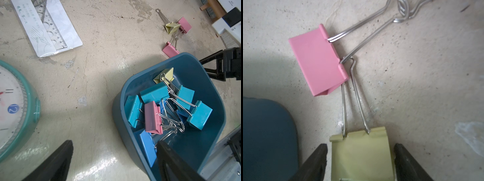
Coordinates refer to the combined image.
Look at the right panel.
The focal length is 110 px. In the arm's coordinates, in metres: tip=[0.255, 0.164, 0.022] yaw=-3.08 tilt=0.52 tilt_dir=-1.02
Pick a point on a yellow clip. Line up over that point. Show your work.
Yellow clip: pixel (362, 159)
Going straight down, the gripper lands at: (361, 151)
Gap right in the image ≈ 0.003 m
Gap up in the image ≈ -0.002 m
Image right, in the arm's axes = (cos(yaw), sin(yaw)) = (cos(-3.08), sin(-3.08)) = (-0.998, -0.062)
Image up, in the arm's axes = (-sin(yaw), cos(yaw)) = (0.062, -0.998)
Move = gap right · image right + gap up · image up = 0.003 · (-0.998, -0.062) + (-0.002) · (0.062, -0.998) = (-0.003, 0.002) m
Target = tip + move = (0.255, 0.164) + (-0.003, 0.002) = (0.252, 0.166) m
Distance to move = √((-0.003)² + 0.002²) = 0.004 m
Lined up already (within 0.02 m)? 0.004 < 0.02, so yes
